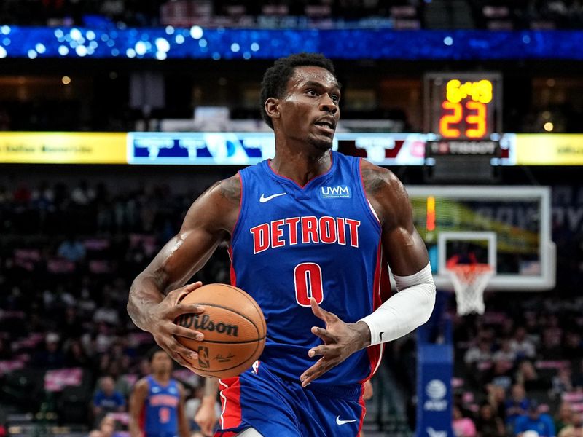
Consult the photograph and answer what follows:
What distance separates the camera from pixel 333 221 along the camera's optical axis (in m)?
3.65

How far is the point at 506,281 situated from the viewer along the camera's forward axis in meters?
11.7

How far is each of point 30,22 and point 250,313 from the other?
16415 millimetres

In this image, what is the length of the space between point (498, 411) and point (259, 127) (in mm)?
6938

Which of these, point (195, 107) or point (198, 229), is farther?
point (195, 107)

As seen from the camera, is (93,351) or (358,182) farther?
(93,351)

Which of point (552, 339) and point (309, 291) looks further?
point (552, 339)

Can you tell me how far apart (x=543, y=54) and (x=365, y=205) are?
15.3 meters

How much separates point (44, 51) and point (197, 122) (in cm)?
336

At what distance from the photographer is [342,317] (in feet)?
11.9

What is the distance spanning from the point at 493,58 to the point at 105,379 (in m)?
9.67

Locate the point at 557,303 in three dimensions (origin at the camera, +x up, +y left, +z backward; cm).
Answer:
(-166, -519, -1886)

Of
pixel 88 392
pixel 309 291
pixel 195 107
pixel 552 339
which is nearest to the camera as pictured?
pixel 309 291

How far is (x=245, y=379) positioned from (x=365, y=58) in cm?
1536

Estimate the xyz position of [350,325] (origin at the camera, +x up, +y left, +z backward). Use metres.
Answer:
(-0.37, -0.20, -3.35)

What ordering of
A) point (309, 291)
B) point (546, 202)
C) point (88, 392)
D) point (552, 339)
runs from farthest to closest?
point (552, 339) > point (88, 392) > point (546, 202) > point (309, 291)

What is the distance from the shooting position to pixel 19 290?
18.3 metres

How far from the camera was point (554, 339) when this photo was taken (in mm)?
17188

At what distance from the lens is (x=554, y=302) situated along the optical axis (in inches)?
743

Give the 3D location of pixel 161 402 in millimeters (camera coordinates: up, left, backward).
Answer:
(-1653, 1169, -8664)

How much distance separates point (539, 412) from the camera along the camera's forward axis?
1272 centimetres

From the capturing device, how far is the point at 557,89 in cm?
2414

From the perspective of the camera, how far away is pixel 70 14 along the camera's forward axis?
741 inches
